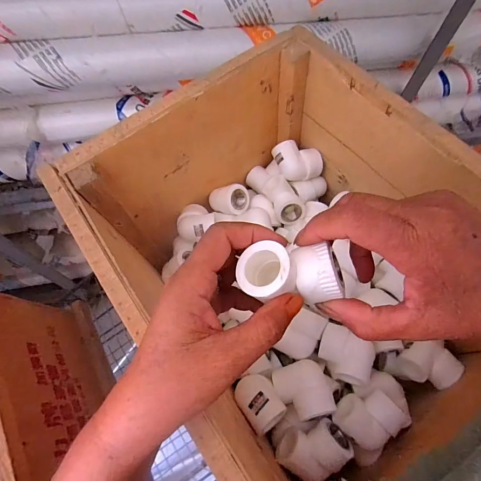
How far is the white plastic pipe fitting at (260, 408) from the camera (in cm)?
31.0
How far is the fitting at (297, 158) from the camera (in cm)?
43.9
